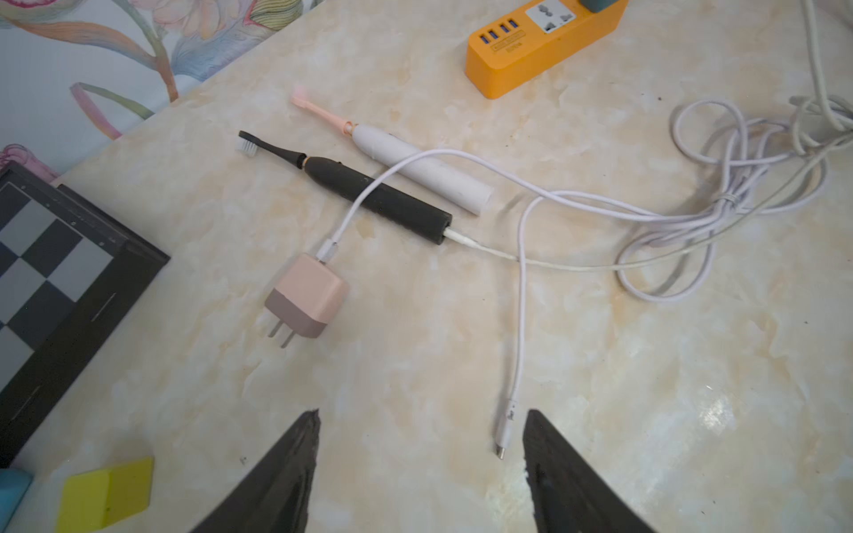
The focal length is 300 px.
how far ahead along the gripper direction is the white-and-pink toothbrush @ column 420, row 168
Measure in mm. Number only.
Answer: 188
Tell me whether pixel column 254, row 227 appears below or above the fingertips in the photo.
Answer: above
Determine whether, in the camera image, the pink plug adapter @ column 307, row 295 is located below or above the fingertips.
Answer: above
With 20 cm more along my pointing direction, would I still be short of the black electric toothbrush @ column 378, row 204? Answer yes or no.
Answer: no
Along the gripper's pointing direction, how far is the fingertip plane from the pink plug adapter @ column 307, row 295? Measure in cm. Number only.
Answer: 11.4
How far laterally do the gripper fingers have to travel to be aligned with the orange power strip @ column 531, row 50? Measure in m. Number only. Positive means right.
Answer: 0.095
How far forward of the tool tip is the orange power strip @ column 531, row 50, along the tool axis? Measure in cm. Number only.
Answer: 24.6
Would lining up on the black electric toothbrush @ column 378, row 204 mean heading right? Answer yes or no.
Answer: no
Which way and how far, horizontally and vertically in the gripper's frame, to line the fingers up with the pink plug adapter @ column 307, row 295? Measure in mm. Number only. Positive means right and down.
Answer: -80, 27
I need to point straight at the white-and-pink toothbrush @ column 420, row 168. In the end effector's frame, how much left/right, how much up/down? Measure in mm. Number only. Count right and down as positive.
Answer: -2, -40
